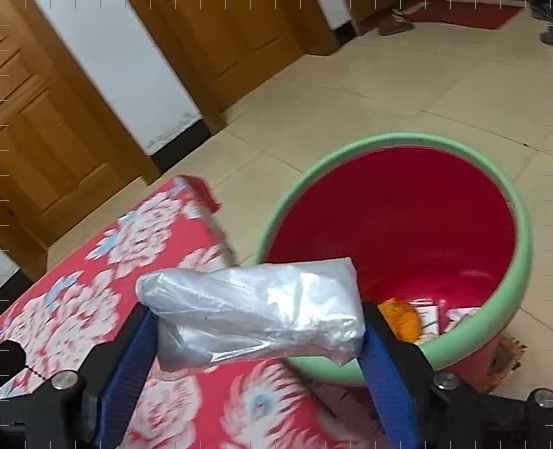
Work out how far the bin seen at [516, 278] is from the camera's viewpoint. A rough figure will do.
About 0.2 m
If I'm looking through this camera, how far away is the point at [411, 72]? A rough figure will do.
About 1.5 m
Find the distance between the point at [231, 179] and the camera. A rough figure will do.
About 1.6 m
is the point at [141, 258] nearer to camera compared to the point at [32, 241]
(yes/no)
Yes
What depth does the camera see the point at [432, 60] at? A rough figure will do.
About 1.5 m
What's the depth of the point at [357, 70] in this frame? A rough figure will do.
About 1.8 m
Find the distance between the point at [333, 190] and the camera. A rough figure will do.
About 0.4 m
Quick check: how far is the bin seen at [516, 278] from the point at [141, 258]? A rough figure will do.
About 0.4 m
